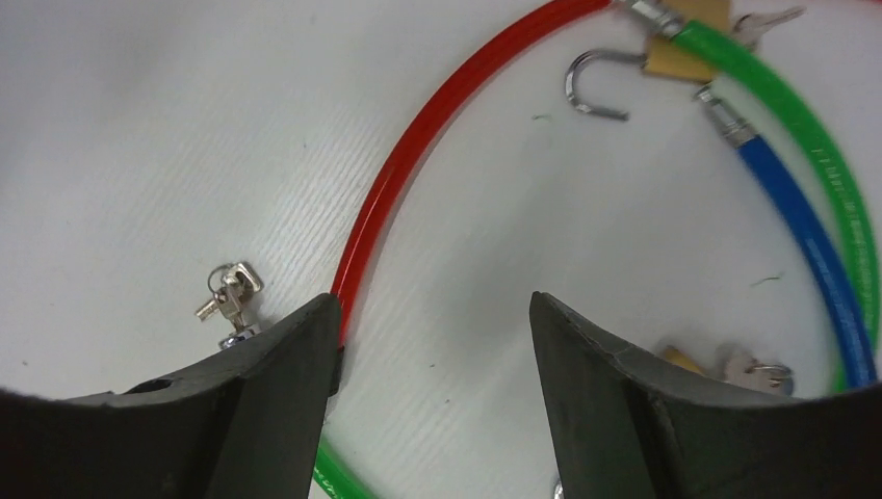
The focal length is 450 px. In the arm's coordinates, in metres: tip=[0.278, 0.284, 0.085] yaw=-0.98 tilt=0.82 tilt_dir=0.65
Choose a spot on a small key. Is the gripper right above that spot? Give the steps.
Small key: at (754, 25)
Where the gripper would land: (445, 273)
Offset right in the image ≈ 0.143 m
Offset up in the image ≈ 0.117 m
Image right, in the arm's axes = (cos(yaw), sin(yaw)) = (cos(-0.98), sin(-0.98)) = (0.557, -0.830)
Image up, in the arm's axes = (-sin(yaw), cos(yaw)) = (0.830, 0.557)
Move = offset right · image right + offset up · image up = 0.143 · (0.557, -0.830) + 0.117 · (0.830, 0.557) = (0.177, -0.054) m
New position = tip + move = (0.278, 0.284) + (0.177, -0.054) = (0.455, 0.230) m
Length of the move = √(0.177² + (-0.054)²) = 0.185 m
Lined up (within 0.02 m)? 0.185 ≥ 0.02, so no
